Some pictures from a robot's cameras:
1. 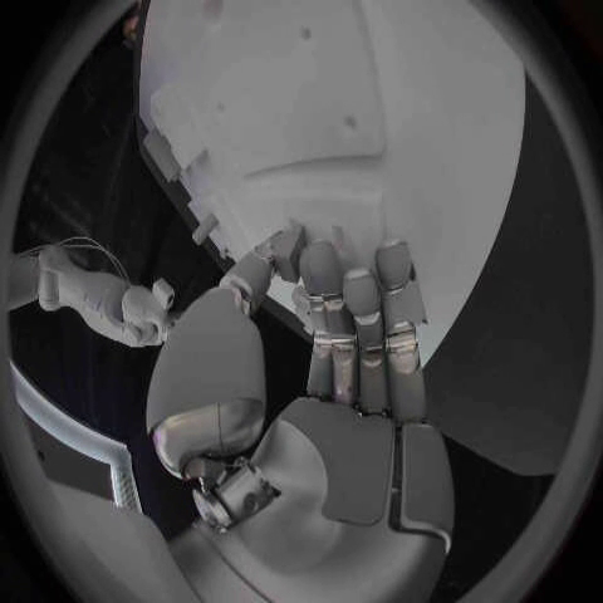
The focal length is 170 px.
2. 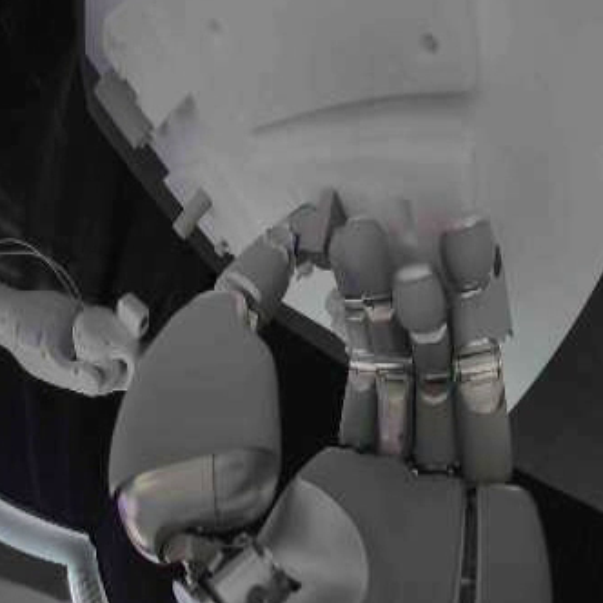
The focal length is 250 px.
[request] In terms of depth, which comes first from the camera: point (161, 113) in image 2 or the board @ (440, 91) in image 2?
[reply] the board @ (440, 91) in image 2
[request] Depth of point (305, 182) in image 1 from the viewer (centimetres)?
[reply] 9 cm
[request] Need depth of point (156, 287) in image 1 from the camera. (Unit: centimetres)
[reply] 28 cm
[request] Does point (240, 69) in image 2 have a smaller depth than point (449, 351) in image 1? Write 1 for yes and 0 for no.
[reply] 1
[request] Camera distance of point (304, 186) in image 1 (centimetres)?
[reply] 10 cm
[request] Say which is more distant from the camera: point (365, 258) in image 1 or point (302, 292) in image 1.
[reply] point (302, 292) in image 1
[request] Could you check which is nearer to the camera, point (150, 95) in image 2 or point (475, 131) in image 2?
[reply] point (475, 131) in image 2
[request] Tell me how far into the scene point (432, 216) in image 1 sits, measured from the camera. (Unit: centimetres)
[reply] 6 cm
